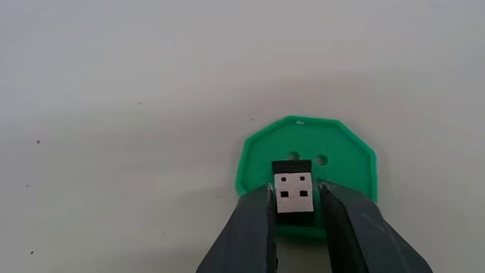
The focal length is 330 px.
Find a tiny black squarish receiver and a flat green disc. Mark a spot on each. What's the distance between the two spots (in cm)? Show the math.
Tiny black squarish receiver: at (294, 193), depth ~ 10.1 cm
Flat green disc: at (306, 153), depth ~ 11.9 cm
Gap across the image ~ 1.4 cm
Depth gap = 11.9 - 10.1 = 1.8 cm
Total distance = sqrt(gap across the image**2 + depth gap**2) = sqrt(1.4**2 + 1.8**2) = 2.3 cm
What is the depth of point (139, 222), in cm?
11.4
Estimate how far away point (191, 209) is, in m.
0.12
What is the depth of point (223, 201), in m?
0.12
